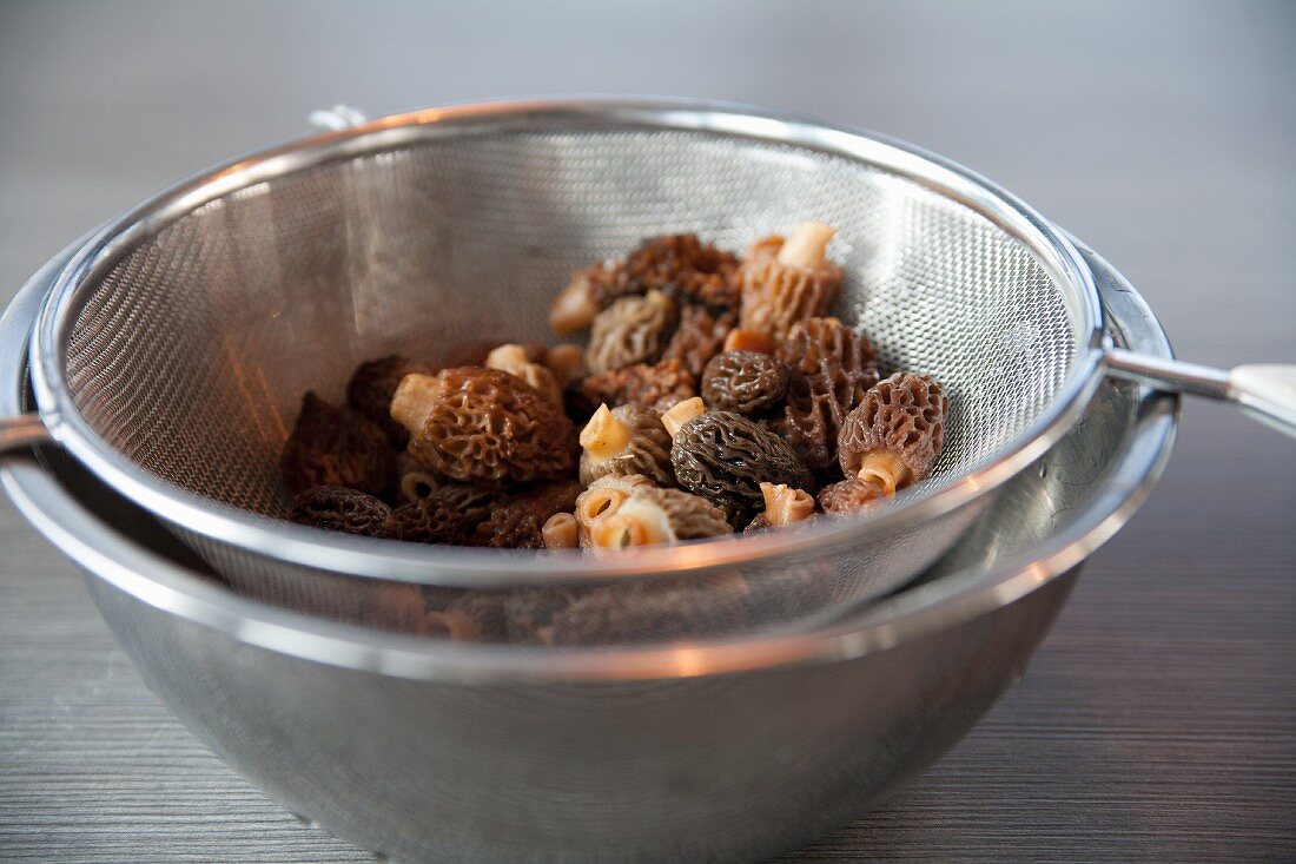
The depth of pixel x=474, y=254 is 0.42 m.
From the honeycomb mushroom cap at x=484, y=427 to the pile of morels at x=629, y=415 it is 0.03 m.
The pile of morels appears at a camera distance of 0.35 m.
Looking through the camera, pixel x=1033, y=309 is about 0.34 m away.
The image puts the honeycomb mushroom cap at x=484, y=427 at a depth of 0.35 m.
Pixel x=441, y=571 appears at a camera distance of 0.26 m.
